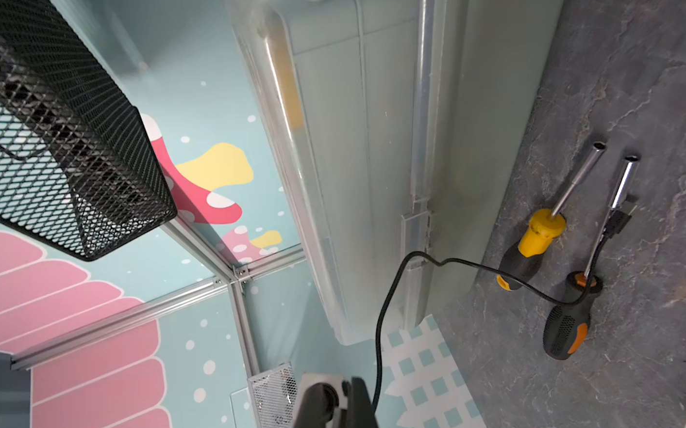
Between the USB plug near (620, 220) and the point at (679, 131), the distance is 69 mm.
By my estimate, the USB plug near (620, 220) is 243 mm from the camera.
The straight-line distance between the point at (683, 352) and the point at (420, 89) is 247 mm.
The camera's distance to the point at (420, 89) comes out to 223 mm.
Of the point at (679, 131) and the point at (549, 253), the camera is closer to the point at (679, 131).
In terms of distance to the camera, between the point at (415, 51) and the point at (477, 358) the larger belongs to the point at (477, 358).
